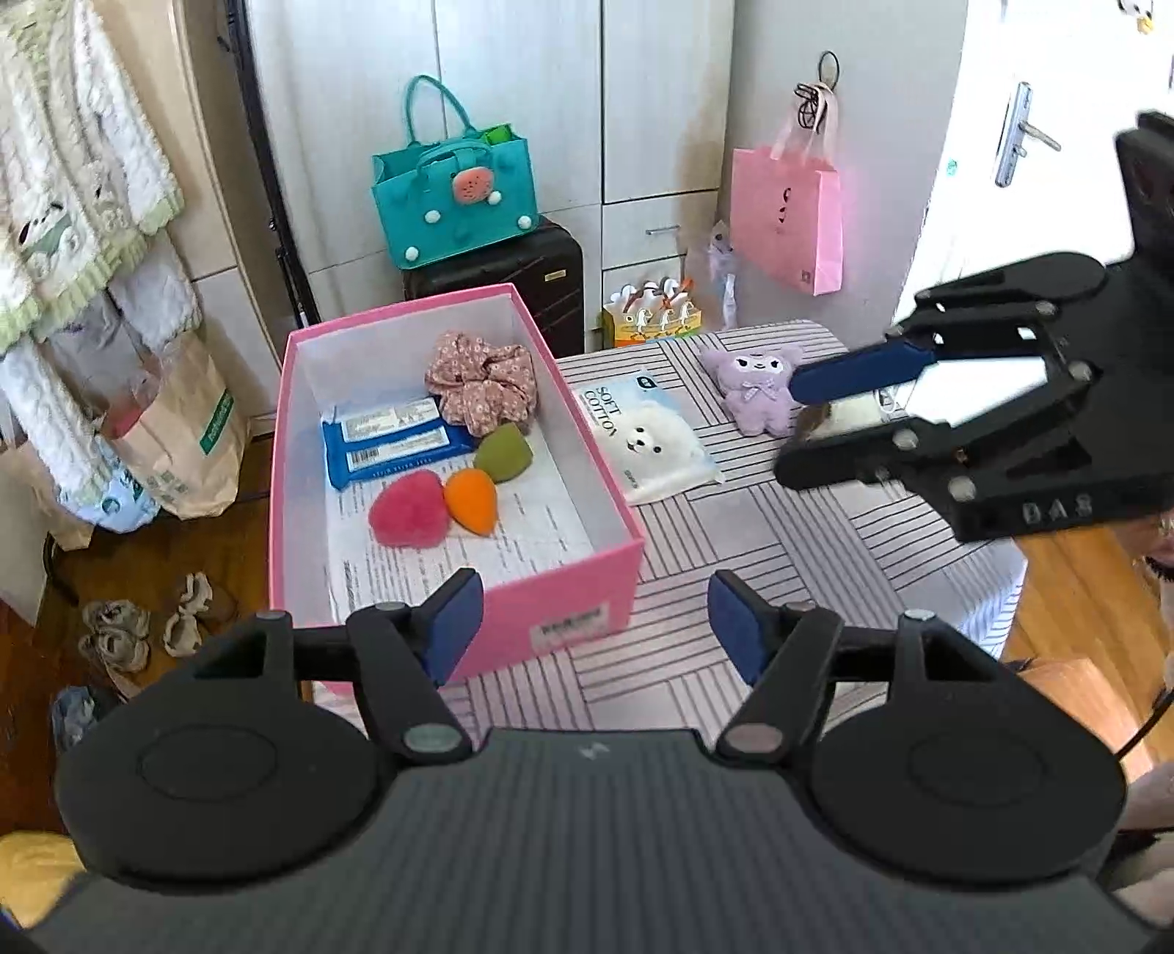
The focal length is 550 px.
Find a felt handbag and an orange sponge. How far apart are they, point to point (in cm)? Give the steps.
Felt handbag: pixel (462, 194), depth ≈ 88.0 cm
Orange sponge: pixel (470, 494), depth ≈ 39.7 cm
Offset in the image plane ≈ 50.9 cm
Depth offset = 88.0 - 39.7 = 48.3 cm
Total distance = sqrt(offset in the image plane^2 + depth offset^2) = sqrt(50.9^2 + 48.3^2) = 70.2 cm
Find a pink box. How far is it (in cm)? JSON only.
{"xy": [368, 359], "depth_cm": 45.7}
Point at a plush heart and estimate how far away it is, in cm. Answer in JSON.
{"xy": [409, 514], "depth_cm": 38.2}
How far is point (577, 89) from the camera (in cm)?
99.2
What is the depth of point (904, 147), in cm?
73.2
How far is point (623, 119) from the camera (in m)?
1.083
